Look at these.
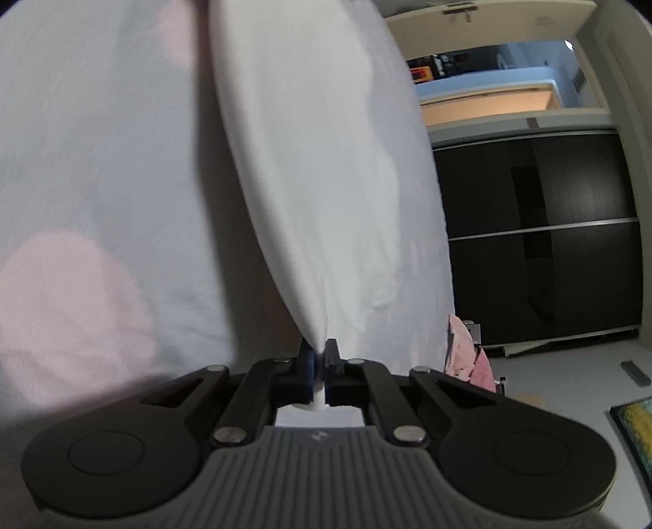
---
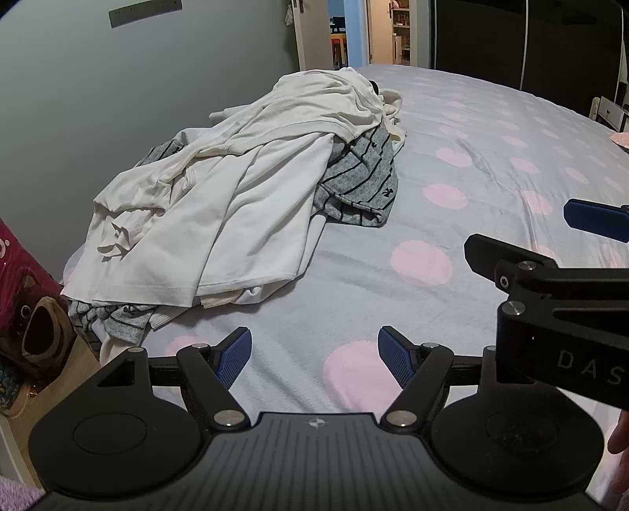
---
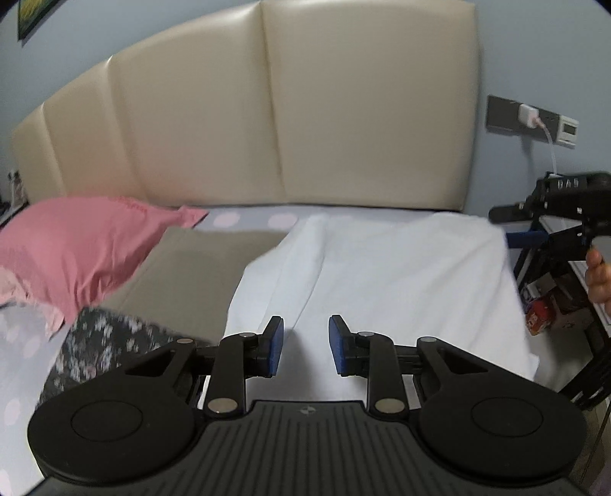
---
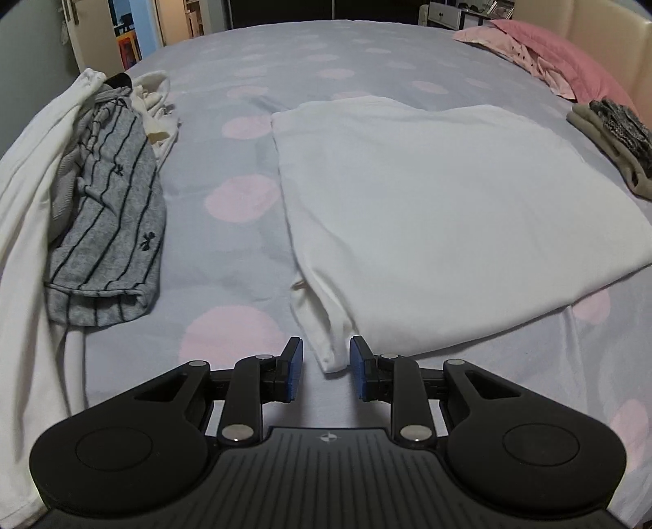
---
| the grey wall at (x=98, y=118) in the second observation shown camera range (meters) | 1.002 |
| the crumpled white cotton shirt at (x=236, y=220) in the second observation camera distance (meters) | 0.332 |
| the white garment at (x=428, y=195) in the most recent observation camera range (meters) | 0.257 |
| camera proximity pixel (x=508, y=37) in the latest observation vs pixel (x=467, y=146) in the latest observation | pixel (x=467, y=146) in the latest observation |
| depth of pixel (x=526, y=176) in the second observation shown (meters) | 0.443 |
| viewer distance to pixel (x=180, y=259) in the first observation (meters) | 0.112 |
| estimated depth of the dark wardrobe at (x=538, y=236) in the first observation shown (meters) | 1.906 |
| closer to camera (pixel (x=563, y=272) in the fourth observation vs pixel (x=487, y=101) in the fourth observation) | pixel (x=563, y=272) in the fourth observation |
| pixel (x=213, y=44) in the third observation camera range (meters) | 0.476 |
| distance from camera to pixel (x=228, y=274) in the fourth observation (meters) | 0.219 |
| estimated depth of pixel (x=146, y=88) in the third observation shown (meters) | 0.557 |
